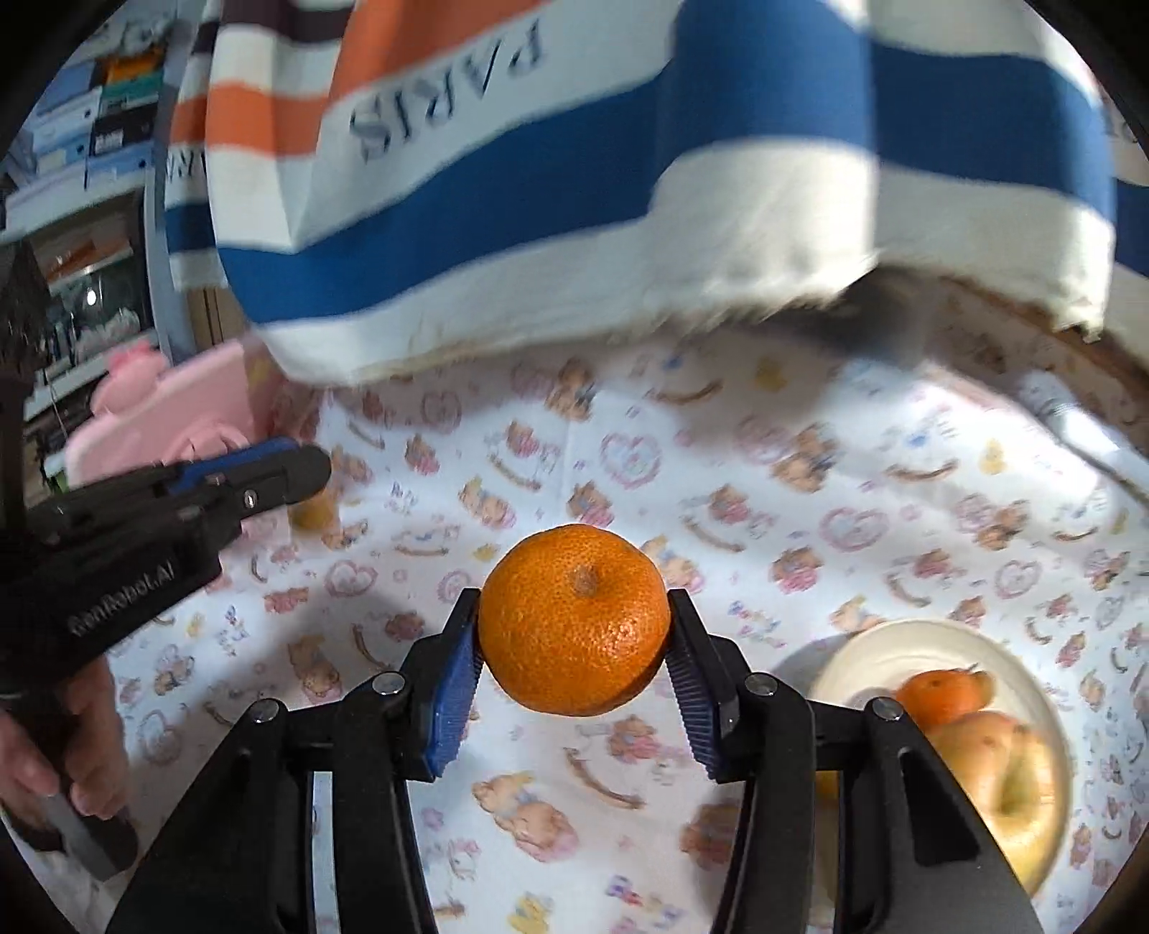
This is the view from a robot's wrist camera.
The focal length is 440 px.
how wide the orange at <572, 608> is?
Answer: ~1.8 inches
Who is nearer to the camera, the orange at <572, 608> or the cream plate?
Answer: The orange
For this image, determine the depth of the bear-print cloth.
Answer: ~7.9 inches
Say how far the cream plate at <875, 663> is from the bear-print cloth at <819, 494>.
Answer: ~3.8 inches
